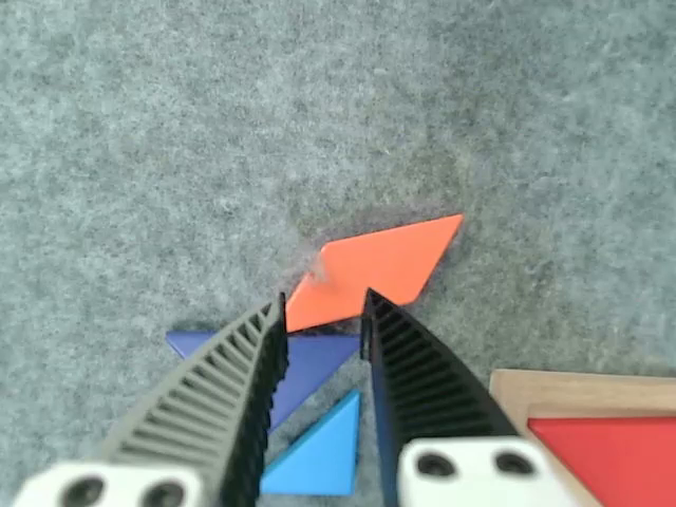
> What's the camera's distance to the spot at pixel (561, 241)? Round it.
roughly 17 centimeters
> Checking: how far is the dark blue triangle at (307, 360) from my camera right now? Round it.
roughly 15 centimeters
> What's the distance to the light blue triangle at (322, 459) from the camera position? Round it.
roughly 16 centimeters
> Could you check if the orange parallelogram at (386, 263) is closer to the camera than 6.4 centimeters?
no
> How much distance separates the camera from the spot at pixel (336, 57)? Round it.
roughly 16 centimeters
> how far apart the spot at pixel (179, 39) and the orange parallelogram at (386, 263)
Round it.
roughly 10 centimeters
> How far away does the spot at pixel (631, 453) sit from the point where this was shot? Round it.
roughly 17 centimeters
